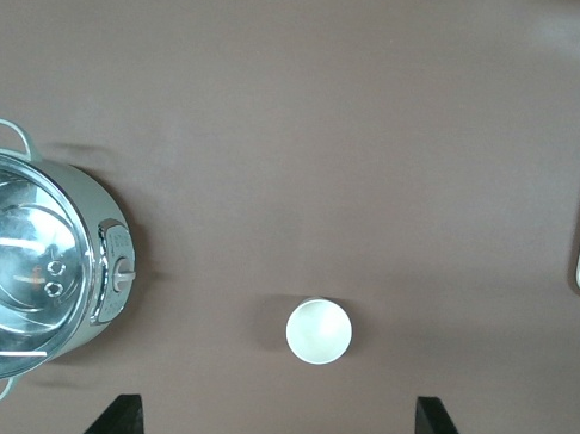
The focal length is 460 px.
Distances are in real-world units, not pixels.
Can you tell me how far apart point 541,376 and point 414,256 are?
0.248 metres

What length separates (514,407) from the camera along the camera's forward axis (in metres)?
0.617

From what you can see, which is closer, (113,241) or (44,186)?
(44,186)

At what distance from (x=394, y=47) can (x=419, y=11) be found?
58 millimetres

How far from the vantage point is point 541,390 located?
2.024 ft

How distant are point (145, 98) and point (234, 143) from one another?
13.0cm

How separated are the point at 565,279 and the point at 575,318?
58mm

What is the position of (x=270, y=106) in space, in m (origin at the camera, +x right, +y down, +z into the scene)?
(-0.025, -0.144, 0.621)

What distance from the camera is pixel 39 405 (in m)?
0.622

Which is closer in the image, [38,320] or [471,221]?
[38,320]

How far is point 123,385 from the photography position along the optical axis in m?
0.622

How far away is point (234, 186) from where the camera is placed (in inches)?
24.48

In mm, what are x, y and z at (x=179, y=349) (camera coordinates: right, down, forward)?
(-149, 181, 622)

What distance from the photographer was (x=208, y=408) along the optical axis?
0.621 m

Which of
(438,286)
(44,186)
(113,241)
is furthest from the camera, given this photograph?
(438,286)

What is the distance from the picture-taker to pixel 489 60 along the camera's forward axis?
0.620 m

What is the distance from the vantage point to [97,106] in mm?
623

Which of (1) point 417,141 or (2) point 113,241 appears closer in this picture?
(2) point 113,241

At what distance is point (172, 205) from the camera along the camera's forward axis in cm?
62.2

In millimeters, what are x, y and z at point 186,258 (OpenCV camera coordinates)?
(-138, 56, 622)

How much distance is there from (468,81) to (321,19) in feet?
0.694

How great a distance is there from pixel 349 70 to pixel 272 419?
48.2 centimetres

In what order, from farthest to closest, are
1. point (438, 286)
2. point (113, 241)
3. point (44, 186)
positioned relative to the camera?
point (438, 286) > point (113, 241) > point (44, 186)
